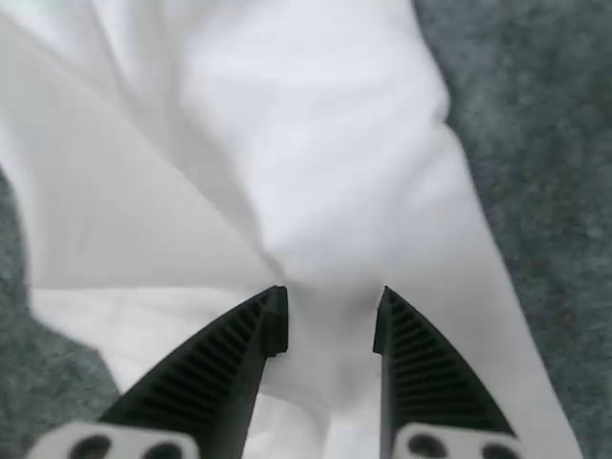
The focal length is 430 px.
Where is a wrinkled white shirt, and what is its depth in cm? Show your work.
Position in the image: (288, 163)
Opposite edges: (23, 229), (489, 229)
Size in pixels = 489 - 23 = 466 px
True size ≈ 13.9 cm
Depth = focal length · true size / size in pixels = 430 · 13.9 / 466 = 12.8 cm
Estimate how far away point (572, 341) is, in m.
0.147
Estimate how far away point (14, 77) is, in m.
0.114
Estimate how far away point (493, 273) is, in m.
0.137
